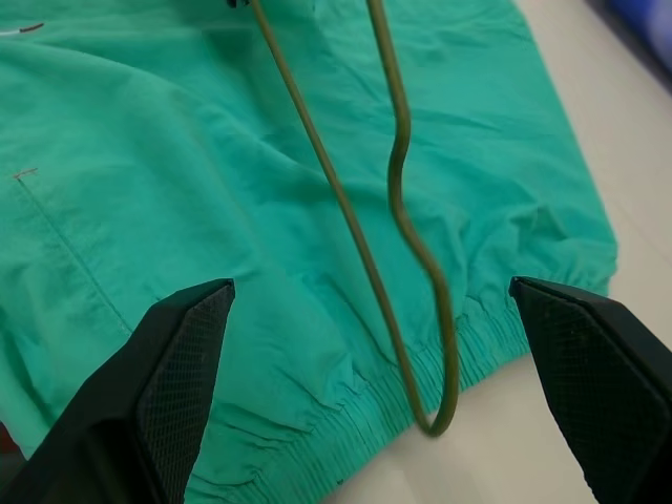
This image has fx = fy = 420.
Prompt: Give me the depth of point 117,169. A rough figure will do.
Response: About 19 cm.

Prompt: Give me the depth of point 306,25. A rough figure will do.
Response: About 26 cm.

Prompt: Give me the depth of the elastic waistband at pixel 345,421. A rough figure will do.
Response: About 17 cm.

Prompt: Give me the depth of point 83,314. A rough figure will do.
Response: About 16 cm.

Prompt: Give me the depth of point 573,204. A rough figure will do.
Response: About 28 cm.

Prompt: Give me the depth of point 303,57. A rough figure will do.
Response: About 25 cm.

